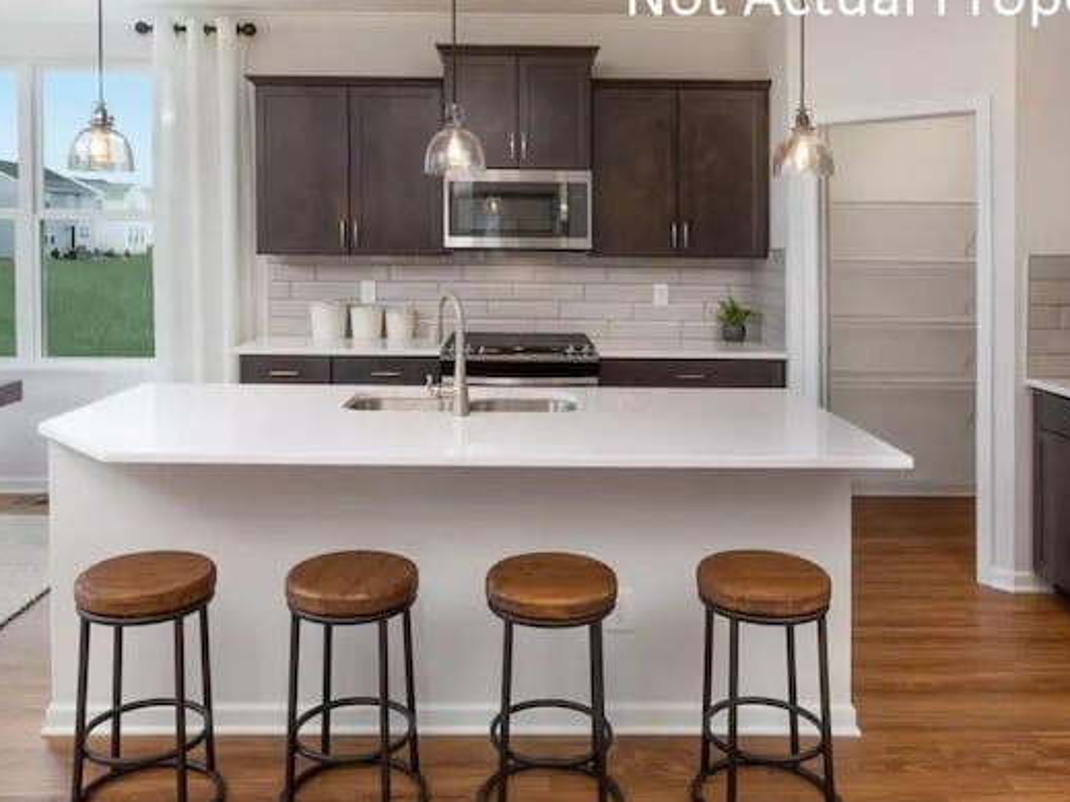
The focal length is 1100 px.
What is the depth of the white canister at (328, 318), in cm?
564.8
